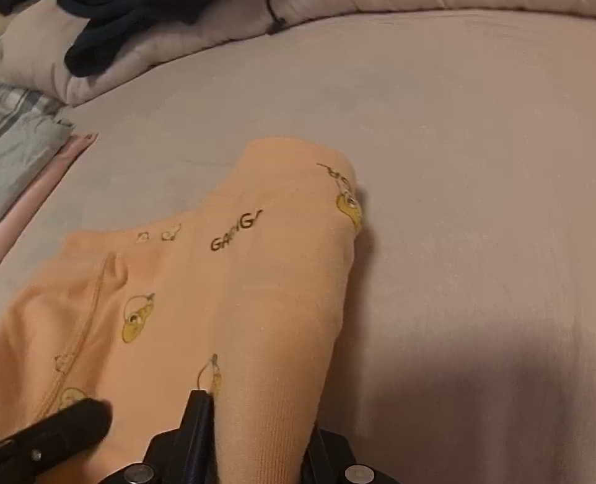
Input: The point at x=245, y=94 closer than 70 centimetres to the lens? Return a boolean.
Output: True
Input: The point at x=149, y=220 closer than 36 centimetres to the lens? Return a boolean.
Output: True
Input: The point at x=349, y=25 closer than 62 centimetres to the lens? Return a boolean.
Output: True
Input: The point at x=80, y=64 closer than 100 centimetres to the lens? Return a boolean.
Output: True
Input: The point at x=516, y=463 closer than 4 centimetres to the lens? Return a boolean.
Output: False
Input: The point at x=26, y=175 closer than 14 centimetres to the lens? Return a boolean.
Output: False
